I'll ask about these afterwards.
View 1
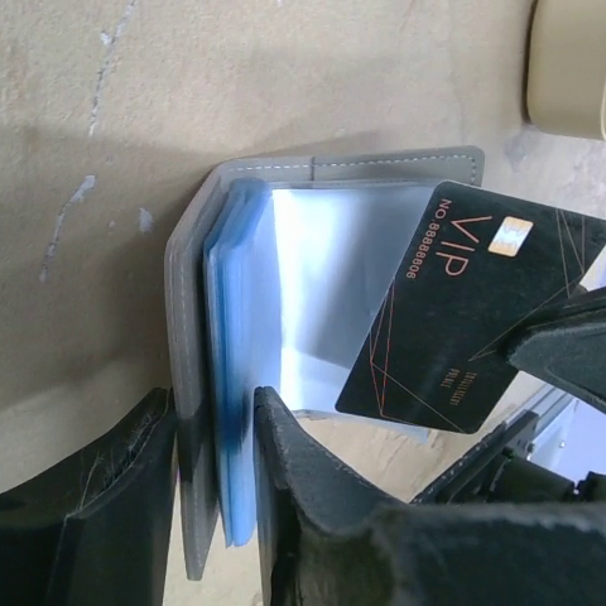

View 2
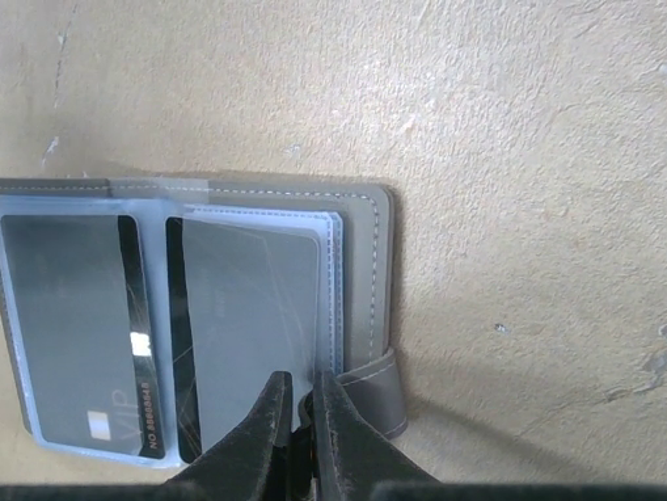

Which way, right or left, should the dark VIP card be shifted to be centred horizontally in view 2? right
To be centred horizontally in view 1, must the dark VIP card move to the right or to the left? left
